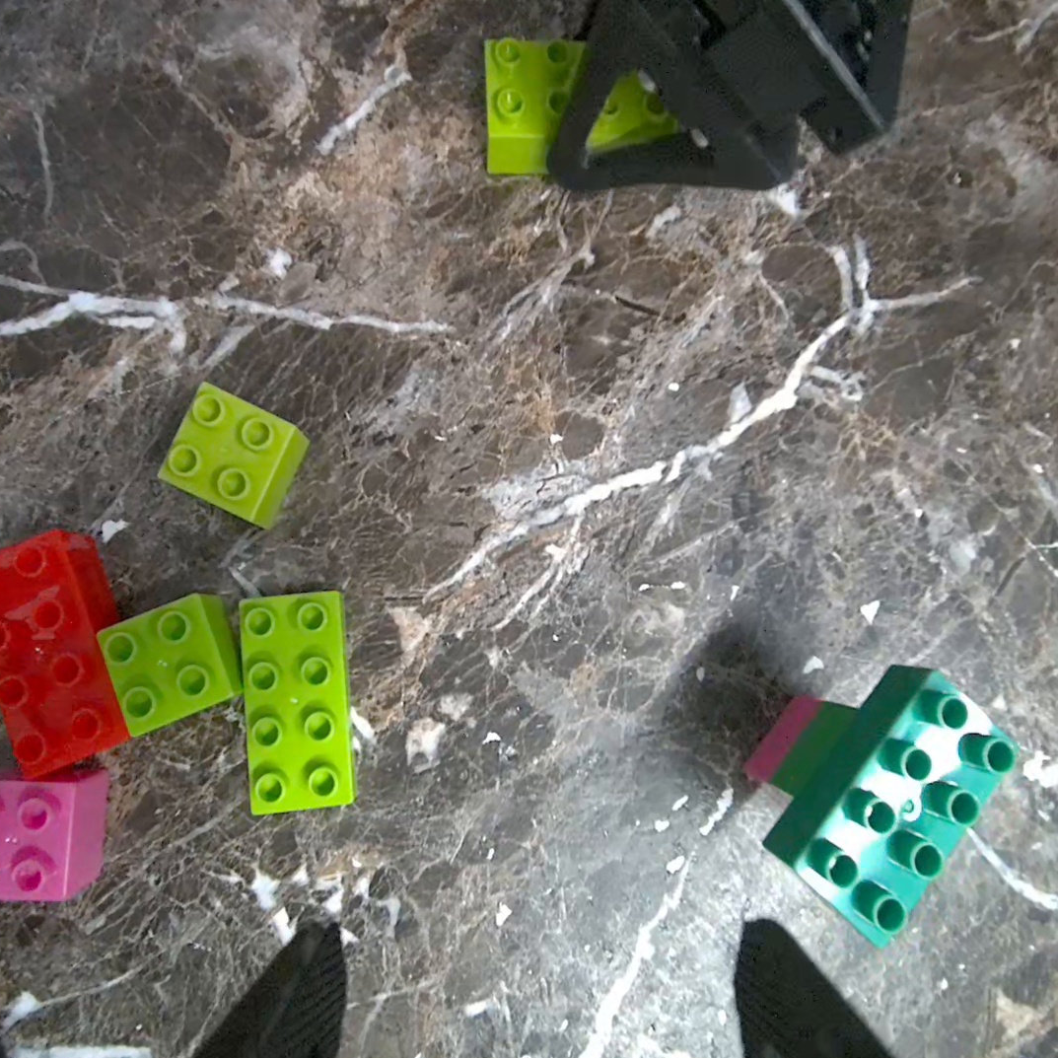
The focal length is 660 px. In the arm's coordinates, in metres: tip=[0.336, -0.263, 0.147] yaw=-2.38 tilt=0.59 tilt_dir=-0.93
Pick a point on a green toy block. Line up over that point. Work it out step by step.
Green toy block: pixel (233, 458)
Spot straight below the gripper: (500, 781)
Gap right in the image ≈ -0.083 m
Gap up in the image ≈ 0.096 m
Image right, in the arm's axes = (cos(yaw), sin(yaw)) = (cos(-2.38), sin(-2.38)) = (-0.724, -0.690)
Image up, in the arm's axes = (-sin(yaw), cos(yaw)) = (0.690, -0.724)
Move = gap right · image right + gap up · image up = -0.083 · (-0.724, -0.690) + 0.096 · (0.690, -0.724) = (0.126, -0.012) m
Target = tip + move = (0.336, -0.263) + (0.126, -0.012) = (0.462, -0.275) m
Distance to move = √(0.126² + (-0.012)²) = 0.127 m
Lined up before moving (within 0.02 m)? 0.127 ≥ 0.02, so no
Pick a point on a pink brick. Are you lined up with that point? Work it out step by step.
Pink brick: pixel (29, 852)
Spot straight below the gripper: (500, 781)
Gap right in the image ≈ -0.137 m
Gap up in the image ≈ -0.013 m
Image right, in the arm's axes = (cos(yaw), sin(yaw)) = (cos(-2.38), sin(-2.38)) = (-0.724, -0.690)
Image up, in the arm's axes = (-sin(yaw), cos(yaw)) = (0.690, -0.724)
Move = gap right · image right + gap up · image up = -0.137 · (-0.724, -0.690) + (-0.013) · (0.690, -0.724) = (0.090, 0.104) m
Target = tip + move = (0.336, -0.263) + (0.090, 0.104) = (0.426, -0.159) m
Distance to move = √(0.090² + 0.104²) = 0.138 m
Lined up (within 0.02 m)? 0.138 ≥ 0.02, so no
